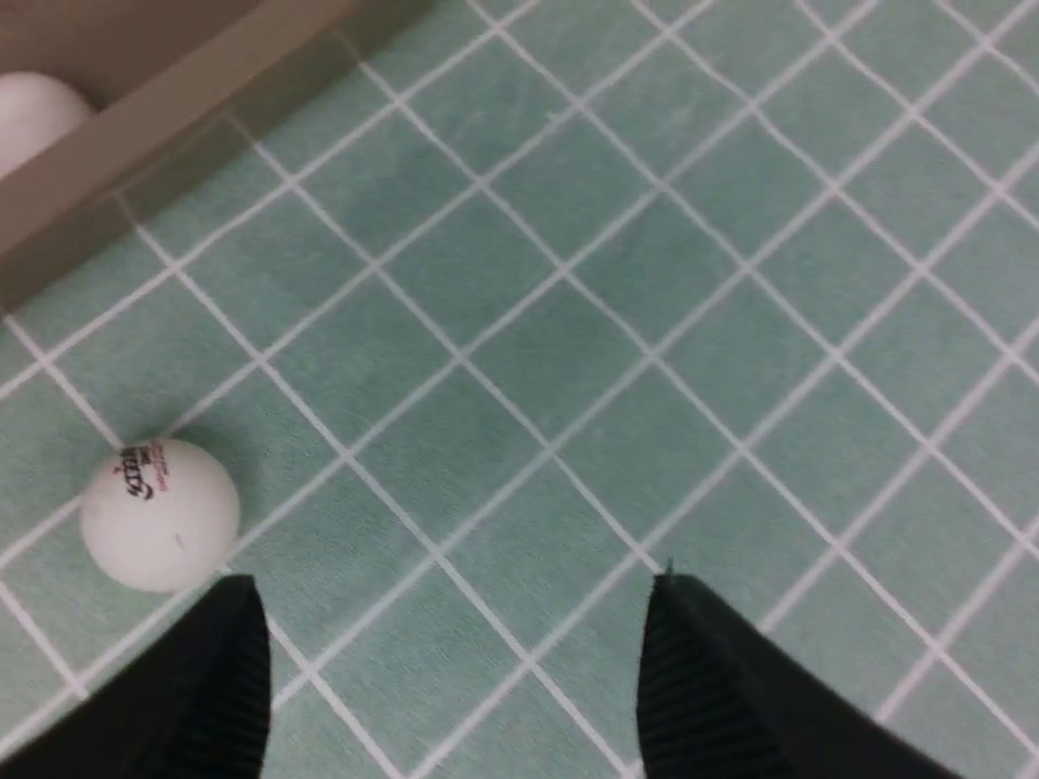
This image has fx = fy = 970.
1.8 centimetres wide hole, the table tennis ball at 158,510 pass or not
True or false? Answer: false
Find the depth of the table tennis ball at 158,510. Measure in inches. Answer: 9.2
